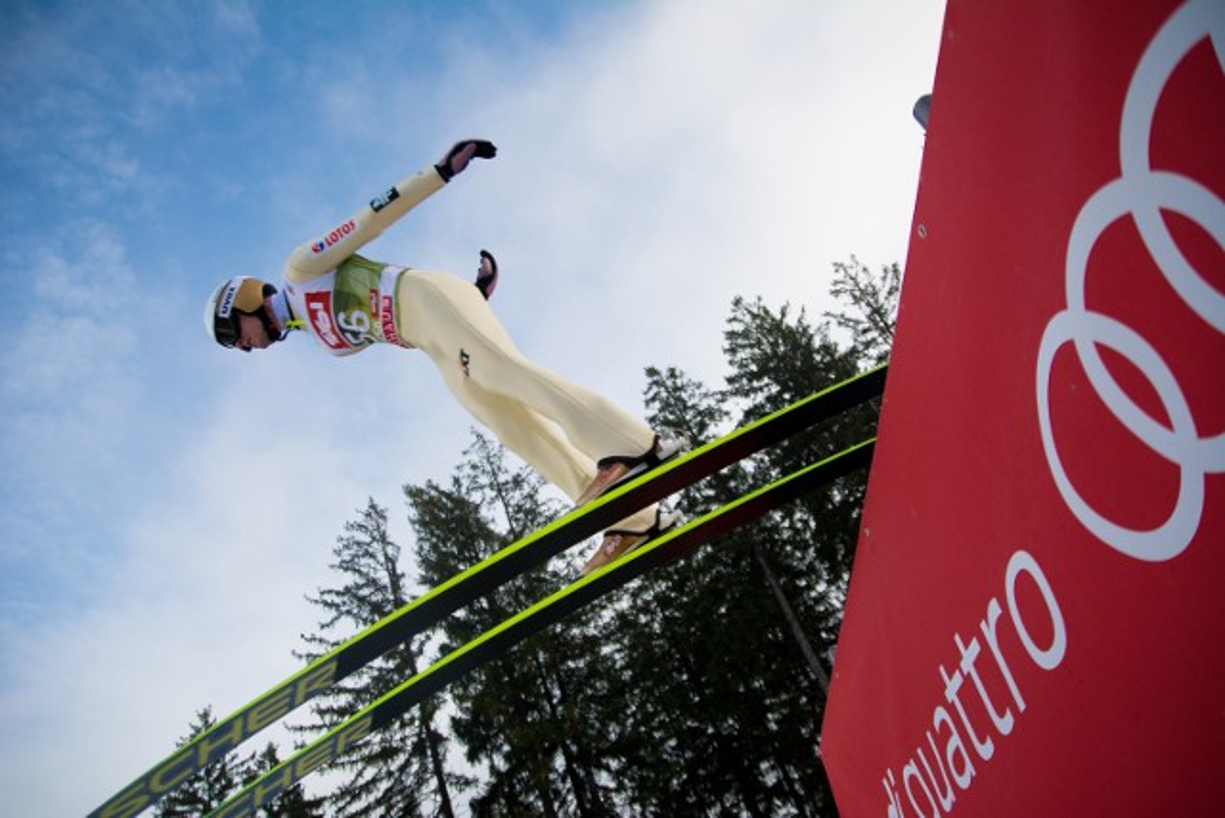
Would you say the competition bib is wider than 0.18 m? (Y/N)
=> Y
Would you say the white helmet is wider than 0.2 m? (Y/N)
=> Y
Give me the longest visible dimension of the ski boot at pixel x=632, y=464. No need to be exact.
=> 0.3 m
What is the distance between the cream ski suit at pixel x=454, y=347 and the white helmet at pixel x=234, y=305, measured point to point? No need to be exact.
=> 0.9 m
